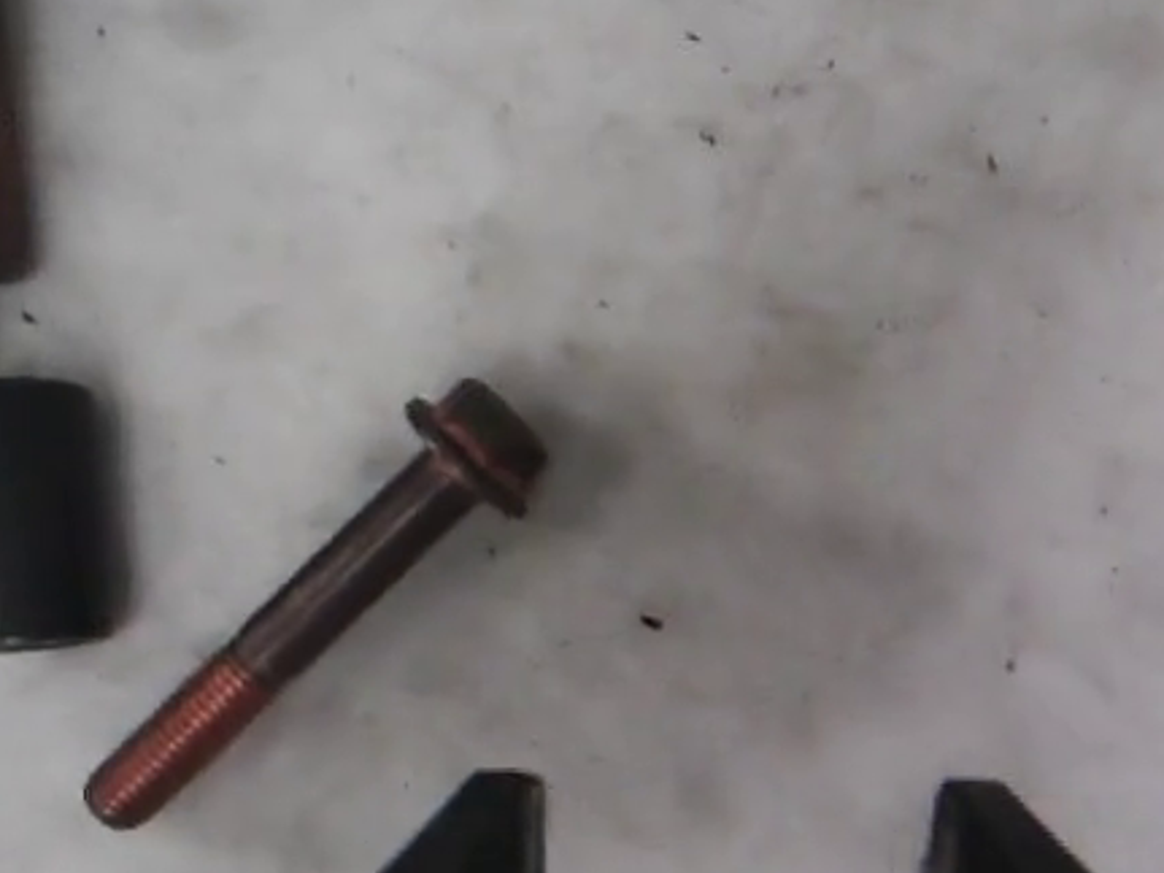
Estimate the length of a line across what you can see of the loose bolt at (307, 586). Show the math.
Actual span ~ 6.2 cm
Edges: (151, 714), (518, 415)
Apparent span = sqrt((518 - 151)**2 + (714 - 415)**2) = 473 px
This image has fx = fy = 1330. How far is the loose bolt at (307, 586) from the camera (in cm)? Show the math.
Distance from the camera = focal length * actual span / apparent span = 1330 * 6.2 / 473 = 17.4 cm
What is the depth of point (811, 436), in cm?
18.5
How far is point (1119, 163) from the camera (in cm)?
18.9
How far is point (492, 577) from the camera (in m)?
0.184
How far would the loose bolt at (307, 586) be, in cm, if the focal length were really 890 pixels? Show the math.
Distance from the camera = focal length * actual span / apparent span = 890 * 6.2 / 473 = 11.7 cm
